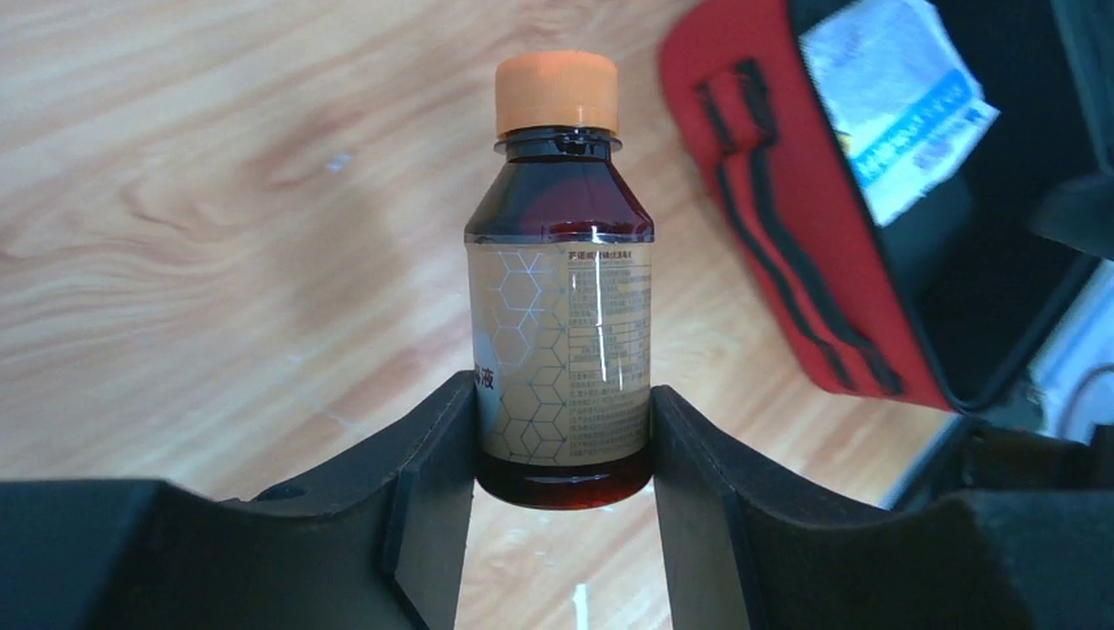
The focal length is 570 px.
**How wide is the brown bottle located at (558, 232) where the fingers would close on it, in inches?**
1.5

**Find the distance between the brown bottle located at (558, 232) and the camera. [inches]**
4.5

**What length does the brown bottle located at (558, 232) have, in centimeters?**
9.6

